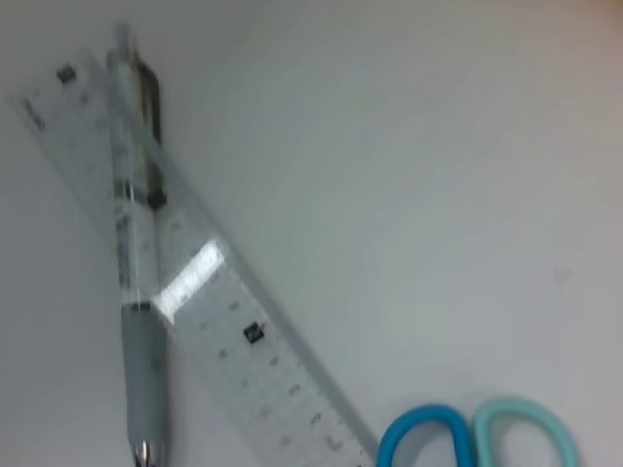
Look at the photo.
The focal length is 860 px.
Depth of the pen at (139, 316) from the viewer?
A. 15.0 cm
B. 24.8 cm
B. 24.8 cm
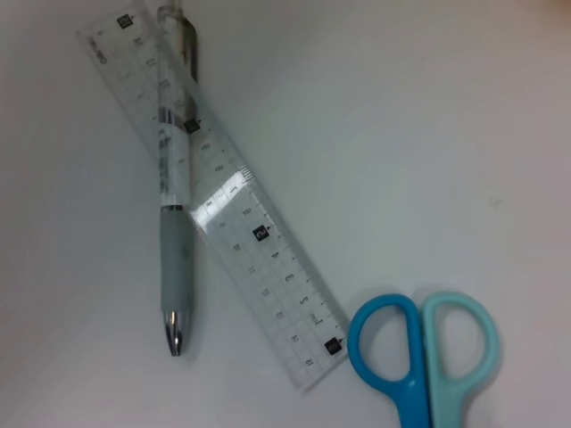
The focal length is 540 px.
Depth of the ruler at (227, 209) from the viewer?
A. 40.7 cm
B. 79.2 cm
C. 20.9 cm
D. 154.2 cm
C. 20.9 cm
